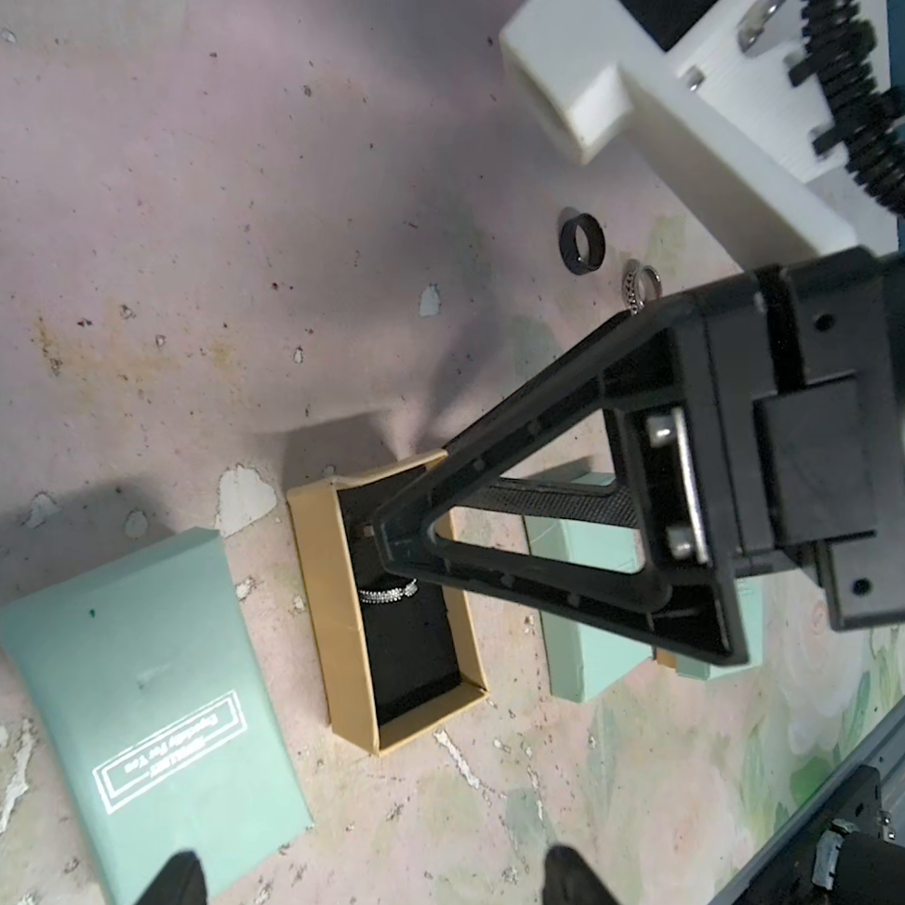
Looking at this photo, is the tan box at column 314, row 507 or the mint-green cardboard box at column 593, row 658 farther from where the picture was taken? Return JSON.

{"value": "mint-green cardboard box"}

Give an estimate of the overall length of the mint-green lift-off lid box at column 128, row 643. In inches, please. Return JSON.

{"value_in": 3.1}

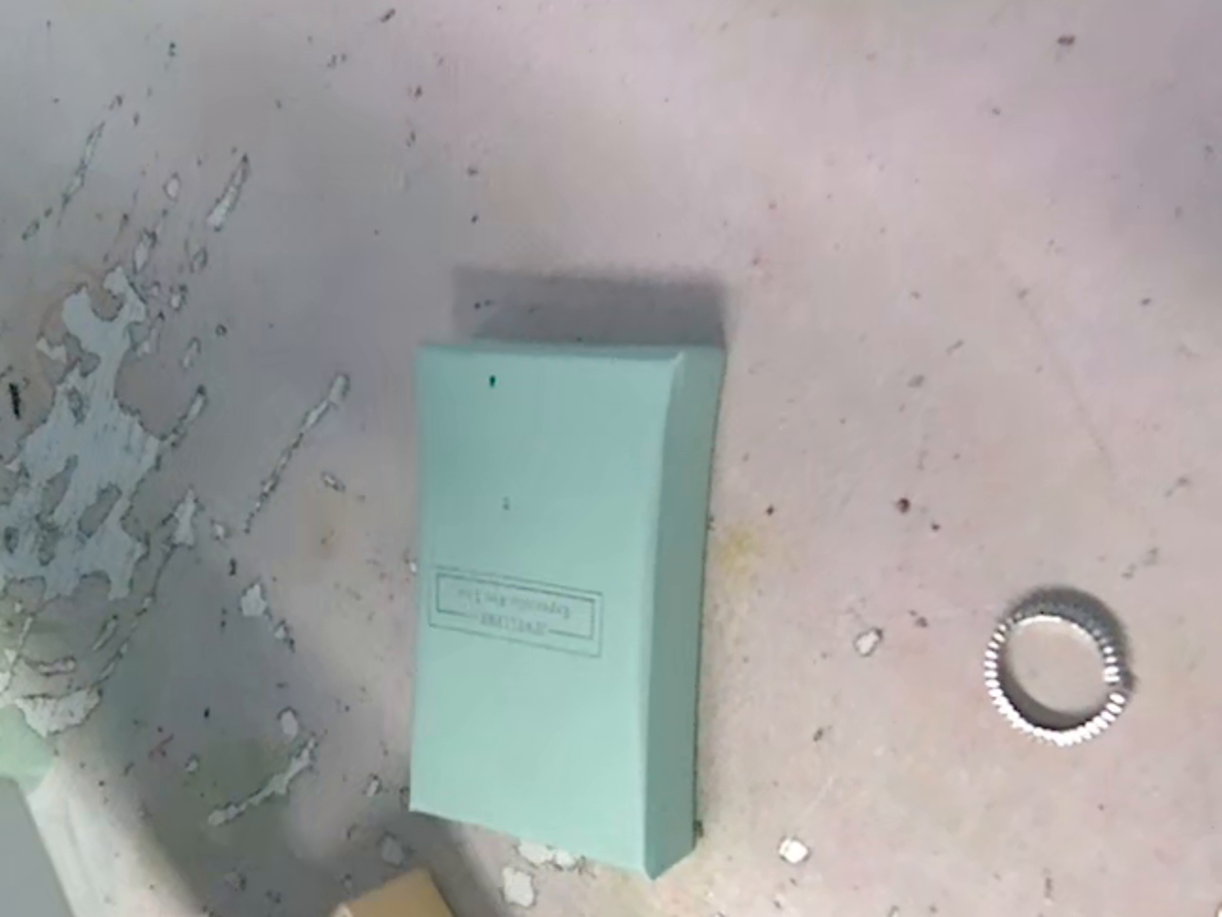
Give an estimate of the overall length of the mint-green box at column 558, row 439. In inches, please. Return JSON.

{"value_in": 3.1}

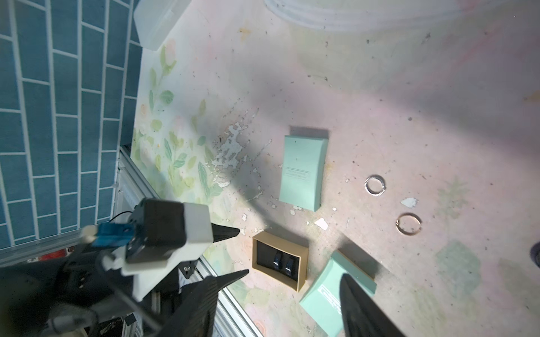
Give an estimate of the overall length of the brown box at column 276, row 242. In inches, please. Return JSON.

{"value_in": 3.3}

